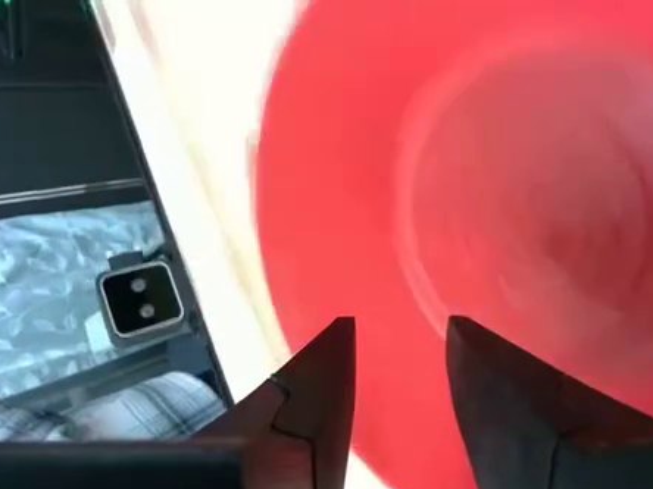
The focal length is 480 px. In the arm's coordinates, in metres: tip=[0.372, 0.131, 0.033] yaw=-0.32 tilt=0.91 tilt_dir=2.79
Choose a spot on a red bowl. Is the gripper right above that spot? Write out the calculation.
Red bowl: pixel (534, 175)
Spot straight below the gripper: (513, 303)
Offset right in the picture ~ 0.001 m
Offset up in the picture ~ 0.035 m
Picture right, in the arm's axes = (cos(yaw), sin(yaw)) = (cos(-0.32), sin(-0.32)) = (0.949, -0.315)
Picture up, in the arm's axes = (-sin(yaw), cos(yaw)) = (0.315, 0.949)
Move = offset right * picture right + offset up * picture up = 0.001 * (0.949, -0.315) + 0.035 * (0.315, 0.949) = (0.012, 0.033) m
Goal = tip + move = (0.372, 0.131) + (0.012, 0.033) = (0.384, 0.164) m
Distance to move = sqrt(0.012**2 + 0.033**2) = 0.035 m
Lined up (within 0.02 m)? 0.035 >= 0.02, so no
